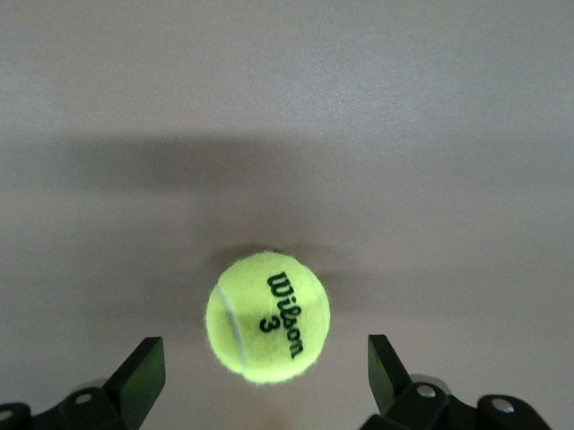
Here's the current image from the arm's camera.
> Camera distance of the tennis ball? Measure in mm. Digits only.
168
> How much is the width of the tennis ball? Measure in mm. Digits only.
63
